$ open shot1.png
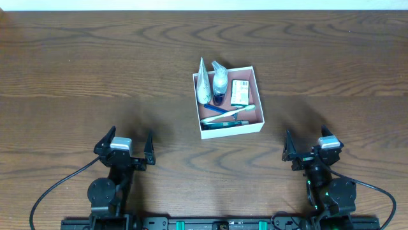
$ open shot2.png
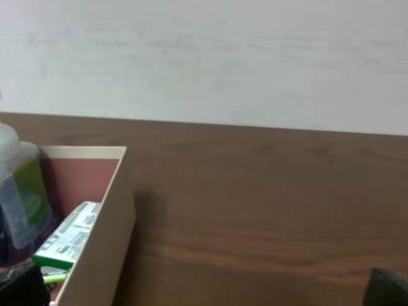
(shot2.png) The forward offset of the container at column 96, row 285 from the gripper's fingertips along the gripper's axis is 4.4 in.
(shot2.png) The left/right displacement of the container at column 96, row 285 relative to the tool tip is 3.0 in to the left.
